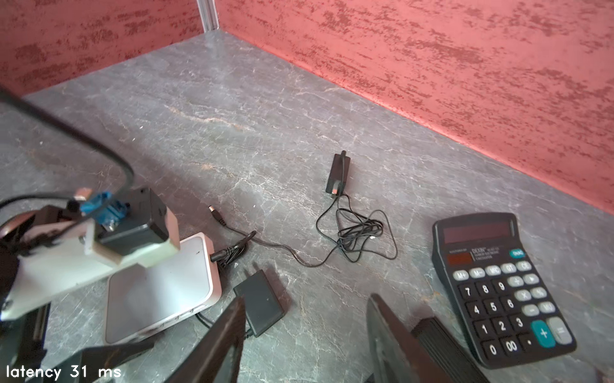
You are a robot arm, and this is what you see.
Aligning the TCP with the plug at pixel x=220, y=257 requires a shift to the left.
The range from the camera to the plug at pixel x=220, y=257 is 0.24 m.
